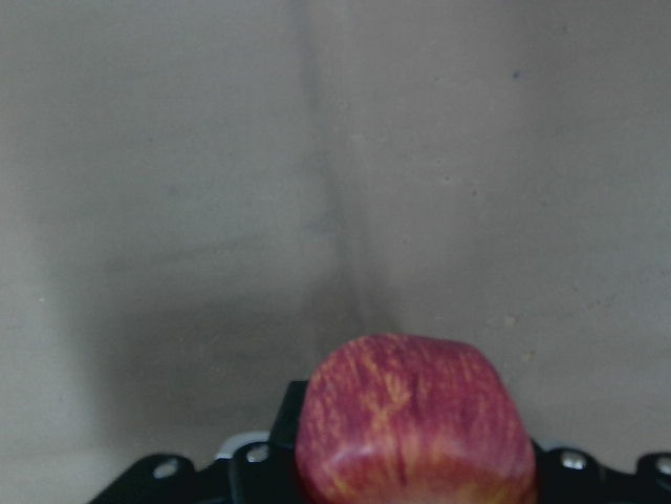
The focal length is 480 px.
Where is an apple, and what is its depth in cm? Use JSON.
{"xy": [411, 420], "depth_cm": 10.4}
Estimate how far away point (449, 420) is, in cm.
10.4
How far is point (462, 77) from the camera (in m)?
0.141
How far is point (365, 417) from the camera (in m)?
0.105
